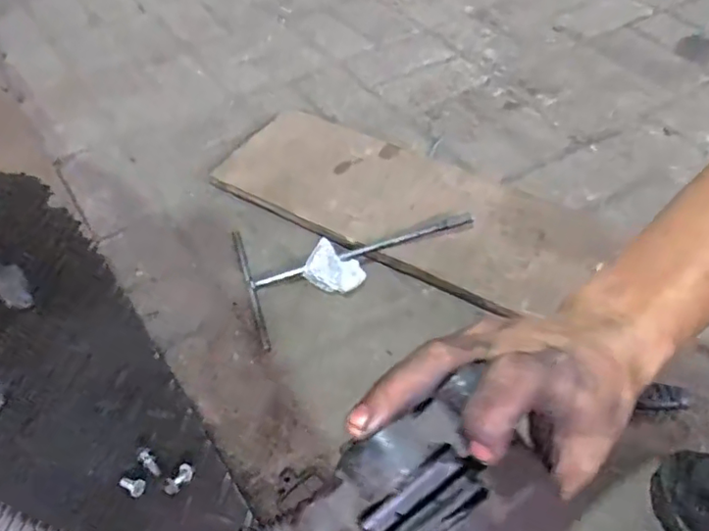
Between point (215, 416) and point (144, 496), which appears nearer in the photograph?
point (144, 496)

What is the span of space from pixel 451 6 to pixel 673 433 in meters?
0.988

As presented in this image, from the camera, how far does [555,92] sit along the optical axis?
0.984 meters

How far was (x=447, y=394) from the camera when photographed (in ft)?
0.724

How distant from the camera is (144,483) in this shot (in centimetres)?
53.9

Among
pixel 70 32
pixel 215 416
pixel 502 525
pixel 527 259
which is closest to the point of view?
pixel 502 525

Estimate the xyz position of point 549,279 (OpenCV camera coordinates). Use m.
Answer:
(0.237, 0.017, 0.712)

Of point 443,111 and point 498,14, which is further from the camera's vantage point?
point 498,14

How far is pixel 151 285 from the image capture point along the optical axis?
2.375 feet

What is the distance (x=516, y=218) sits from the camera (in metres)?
0.788

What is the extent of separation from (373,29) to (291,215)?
566 mm

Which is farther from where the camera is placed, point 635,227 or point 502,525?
point 635,227

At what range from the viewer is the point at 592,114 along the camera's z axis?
3.162 ft

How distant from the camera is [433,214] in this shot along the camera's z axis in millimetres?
799

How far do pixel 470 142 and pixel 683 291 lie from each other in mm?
673

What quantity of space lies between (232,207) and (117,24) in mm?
660

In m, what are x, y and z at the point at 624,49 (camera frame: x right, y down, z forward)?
(0.496, -0.399, 1.082)

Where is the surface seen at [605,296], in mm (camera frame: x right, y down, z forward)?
(124, 15, 289)

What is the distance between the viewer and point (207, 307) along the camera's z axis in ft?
2.313

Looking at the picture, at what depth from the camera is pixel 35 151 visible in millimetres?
897

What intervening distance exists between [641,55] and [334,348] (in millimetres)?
828

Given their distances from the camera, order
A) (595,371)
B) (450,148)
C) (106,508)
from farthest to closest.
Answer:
(450,148)
(106,508)
(595,371)

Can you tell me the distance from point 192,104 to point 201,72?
3.57 inches
